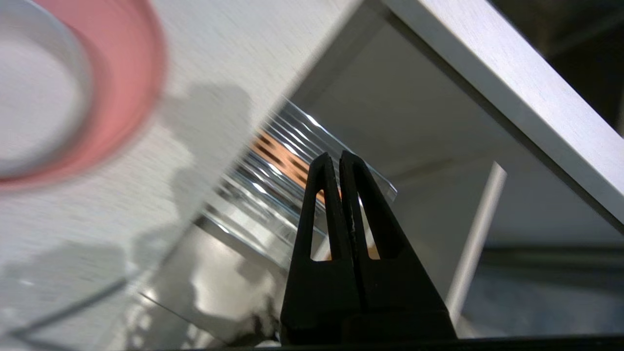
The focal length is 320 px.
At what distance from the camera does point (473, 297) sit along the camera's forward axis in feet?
3.020

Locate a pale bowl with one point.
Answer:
(34,97)

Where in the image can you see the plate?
[132, 92]

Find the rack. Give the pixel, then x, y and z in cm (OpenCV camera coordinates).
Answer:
[272,170], at (-7.7, -1.8, 66.1)

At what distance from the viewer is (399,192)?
808 millimetres
